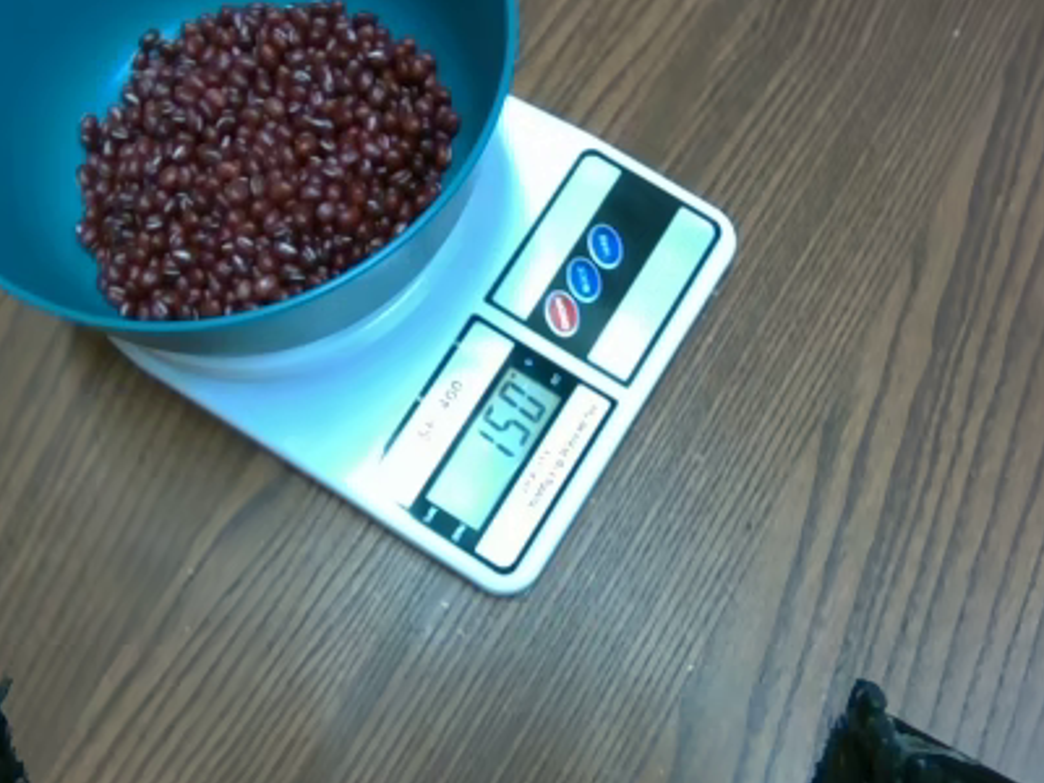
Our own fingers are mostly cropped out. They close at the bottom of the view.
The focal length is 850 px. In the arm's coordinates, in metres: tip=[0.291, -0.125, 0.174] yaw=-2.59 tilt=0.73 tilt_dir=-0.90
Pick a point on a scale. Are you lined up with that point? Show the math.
Scale: pixel (450, 411)
Spot straight below the gripper: (487, 709)
Offset right in the image ≈ -0.011 m
Offset up in the image ≈ 0.093 m
Image right, in the arm's axes = (cos(yaw), sin(yaw)) = (cos(-2.59), sin(-2.59)) = (-0.852, -0.524)
Image up, in the arm's axes = (-sin(yaw), cos(yaw)) = (0.524, -0.852)
Move = offset right × image right + offset up × image up = -0.011 × (-0.852, -0.524) + 0.093 × (0.524, -0.852) = (0.058, -0.073) m
New position = tip + move = (0.291, -0.125) + (0.058, -0.073) = (0.349, -0.198) m
Distance to move = √(0.058² + (-0.073)²) = 0.093 m
Lined up (within 0.02 m)? 0.093 ≥ 0.02, so no
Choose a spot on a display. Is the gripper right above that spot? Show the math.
Display: pixel (515, 416)
Spot straight below the gripper: (487, 709)
Offset right in the image ≈ 0.010 m
Offset up in the image ≈ 0.093 m
Image right, in the arm's axes = (cos(yaw), sin(yaw)) = (cos(-2.59), sin(-2.59)) = (-0.852, -0.524)
Image up, in the arm's axes = (-sin(yaw), cos(yaw)) = (0.524, -0.852)
Move = offset right × image right + offset up × image up = 0.010 × (-0.852, -0.524) + 0.093 × (0.524, -0.852) = (0.040, -0.084) m
New position = tip + move = (0.291, -0.125) + (0.040, -0.084) = (0.331, -0.209) m
Distance to move = √(0.040² + (-0.084)²) = 0.093 m
Lined up (within 0.02 m)? 0.093 ≥ 0.02, so no
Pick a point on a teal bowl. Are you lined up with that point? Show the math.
Teal bowl: pixel (22, 40)
Spot straight below the gripper: (487, 709)
Offset right in the image ≈ -0.140 m
Offset up in the image ≈ 0.198 m
Image right, in the arm's axes = (cos(yaw), sin(yaw)) = (cos(-2.59), sin(-2.59)) = (-0.852, -0.524)
Image up, in the arm's axes = (-sin(yaw), cos(yaw)) = (0.524, -0.852)
Move = offset right × image right + offset up × image up = -0.140 × (-0.852, -0.524) + 0.198 × (0.524, -0.852) = (0.223, -0.095) m
New position = tip + move = (0.291, -0.125) + (0.223, -0.095) = (0.514, -0.220) m
Distance to move = √(0.223² + (-0.095)²) = 0.242 m
Lined up (within 0.02 m)? 0.242 ≥ 0.02, so no
